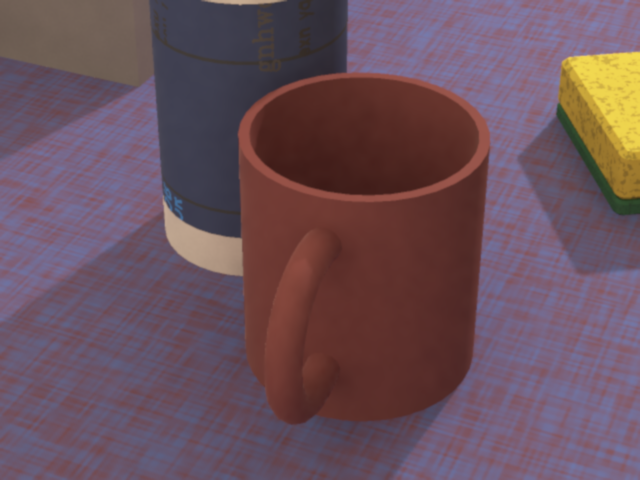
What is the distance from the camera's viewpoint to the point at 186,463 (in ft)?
1.314

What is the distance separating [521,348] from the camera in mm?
442

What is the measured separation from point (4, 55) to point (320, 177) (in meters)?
0.208

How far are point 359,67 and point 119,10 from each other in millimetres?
100

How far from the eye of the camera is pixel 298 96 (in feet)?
1.387

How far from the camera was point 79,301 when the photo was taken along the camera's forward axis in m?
0.461

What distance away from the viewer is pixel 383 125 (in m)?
0.434

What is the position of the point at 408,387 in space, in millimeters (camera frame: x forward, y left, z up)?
(411, -25, -42)

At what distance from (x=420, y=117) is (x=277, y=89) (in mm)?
43

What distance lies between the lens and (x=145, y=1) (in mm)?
564

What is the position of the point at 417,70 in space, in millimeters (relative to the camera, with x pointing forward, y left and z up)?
(587, -39, 69)

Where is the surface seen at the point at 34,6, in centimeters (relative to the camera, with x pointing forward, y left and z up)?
(57.5, 11.3, 9.3)

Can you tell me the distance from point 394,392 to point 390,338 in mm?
20

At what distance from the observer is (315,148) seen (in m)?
0.436

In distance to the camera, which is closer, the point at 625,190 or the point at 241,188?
the point at 241,188

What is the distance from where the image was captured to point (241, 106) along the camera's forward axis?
436mm

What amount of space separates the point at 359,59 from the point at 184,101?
166 millimetres

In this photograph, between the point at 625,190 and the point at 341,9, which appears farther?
the point at 625,190

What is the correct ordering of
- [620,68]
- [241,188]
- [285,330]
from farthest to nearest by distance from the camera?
1. [620,68]
2. [241,188]
3. [285,330]

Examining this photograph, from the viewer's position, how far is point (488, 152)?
0.394 m

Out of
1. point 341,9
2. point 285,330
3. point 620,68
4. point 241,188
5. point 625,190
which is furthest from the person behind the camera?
point 620,68

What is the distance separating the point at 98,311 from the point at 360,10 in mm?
231

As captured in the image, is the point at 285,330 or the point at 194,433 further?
the point at 194,433
